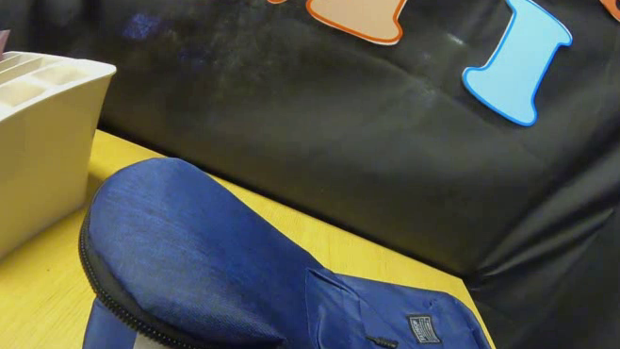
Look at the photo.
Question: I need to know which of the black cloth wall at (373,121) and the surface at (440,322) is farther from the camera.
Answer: black cloth wall at (373,121)

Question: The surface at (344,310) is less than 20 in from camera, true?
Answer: Yes

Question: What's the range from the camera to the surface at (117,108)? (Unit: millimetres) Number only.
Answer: 442

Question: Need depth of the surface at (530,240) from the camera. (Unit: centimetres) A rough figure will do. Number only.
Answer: 47

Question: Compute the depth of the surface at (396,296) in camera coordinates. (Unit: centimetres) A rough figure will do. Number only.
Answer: 30

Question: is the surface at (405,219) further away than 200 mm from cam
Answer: Yes

